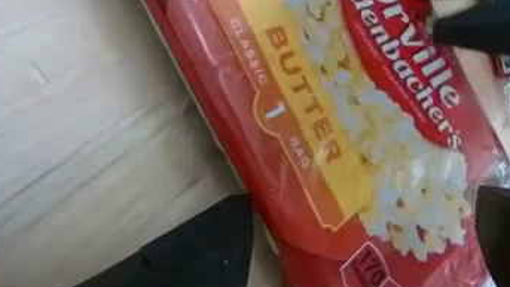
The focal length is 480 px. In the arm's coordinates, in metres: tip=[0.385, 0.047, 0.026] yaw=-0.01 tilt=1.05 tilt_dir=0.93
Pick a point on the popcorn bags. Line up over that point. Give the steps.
Popcorn bags: pixel (329, 139)
Where the gripper would land: (343, 216)
Error right in the image ≈ -0.006 m
Error up in the image ≈ 0.017 m
Image right, in the arm's axes = (cos(yaw), sin(yaw)) = (cos(-0.01), sin(-0.01)) = (1.000, -0.010)
Image up, in the arm's axes = (-sin(yaw), cos(yaw)) = (0.010, 1.000)
Move = error right × image right + error up × image up = -0.006 × (1.000, -0.010) + 0.017 × (0.010, 1.000) = (-0.006, 0.017) m
Target = tip + move = (0.385, 0.047) + (-0.006, 0.017) = (0.379, 0.064) m
Length of the move = √((-0.006)² + 0.017²) = 0.018 m
Already lined up (within 0.02 m)? 0.018 < 0.02, so yes
